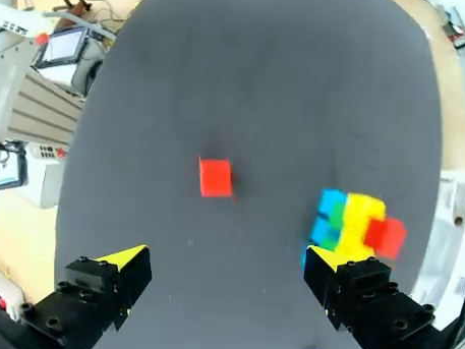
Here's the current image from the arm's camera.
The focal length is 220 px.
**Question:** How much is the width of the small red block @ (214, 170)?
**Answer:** 2.9cm

